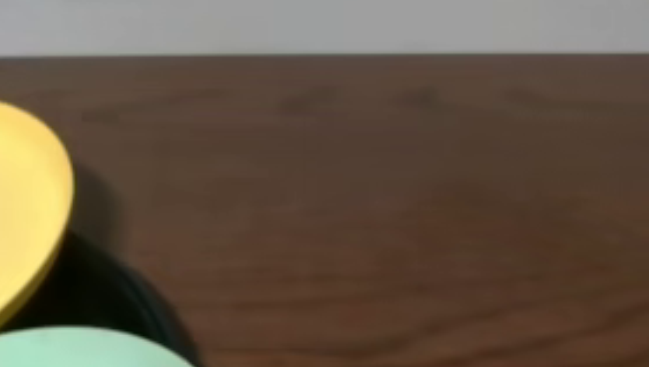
Depth estimate for pixel [381, 309], please. Answer in inches. 14.7 inches
depth from camera for pixel [451, 115]
Answer in inches. 21.6 inches
Is it the case that pixel [475, 279] is closer to the camera than pixel [484, 24]? yes
